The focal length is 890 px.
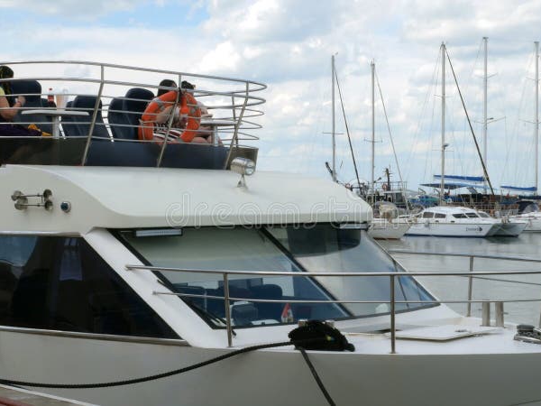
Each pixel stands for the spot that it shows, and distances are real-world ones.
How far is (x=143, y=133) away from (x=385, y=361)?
13.2ft

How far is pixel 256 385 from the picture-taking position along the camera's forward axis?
6.14m

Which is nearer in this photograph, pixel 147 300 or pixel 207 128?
pixel 147 300

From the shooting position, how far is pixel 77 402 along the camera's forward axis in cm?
615

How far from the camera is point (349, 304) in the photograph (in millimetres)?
7208

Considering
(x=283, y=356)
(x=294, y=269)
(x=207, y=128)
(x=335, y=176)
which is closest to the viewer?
(x=283, y=356)

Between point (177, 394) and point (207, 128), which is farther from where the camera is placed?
point (207, 128)

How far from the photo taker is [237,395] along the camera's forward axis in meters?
6.22

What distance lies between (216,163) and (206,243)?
187 centimetres

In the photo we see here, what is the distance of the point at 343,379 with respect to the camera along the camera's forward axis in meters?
5.96

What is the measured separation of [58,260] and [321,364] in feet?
7.91

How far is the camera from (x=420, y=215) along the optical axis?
5952 cm

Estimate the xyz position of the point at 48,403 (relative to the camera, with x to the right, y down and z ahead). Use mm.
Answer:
(-1520, 1373, 6124)

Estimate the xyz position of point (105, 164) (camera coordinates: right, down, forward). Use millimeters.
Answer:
(-1524, -353, 8231)

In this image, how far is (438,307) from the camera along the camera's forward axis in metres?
8.01

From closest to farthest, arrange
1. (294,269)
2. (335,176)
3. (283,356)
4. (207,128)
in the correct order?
(283,356), (294,269), (207,128), (335,176)

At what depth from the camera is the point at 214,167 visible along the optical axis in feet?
29.4

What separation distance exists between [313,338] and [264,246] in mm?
1597

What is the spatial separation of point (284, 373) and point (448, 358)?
1112 mm

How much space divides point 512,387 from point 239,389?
1.90 meters

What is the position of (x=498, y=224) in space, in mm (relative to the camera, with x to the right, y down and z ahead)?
(14945, 1392, 57723)

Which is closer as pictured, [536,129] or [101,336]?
[101,336]

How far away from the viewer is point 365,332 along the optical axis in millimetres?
6896
